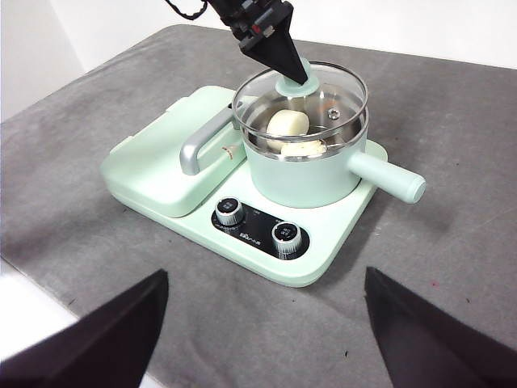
For alignment with the steamer at pixel (x=302, y=181), would you move the gripper left or right? Reply in plain English.
Easy: right.
How much further along its pointing direction must the tool tip go to reach the level of the steamer at pixel (x=302, y=181)? Reply in plain English.
Approx. 0.295 metres.
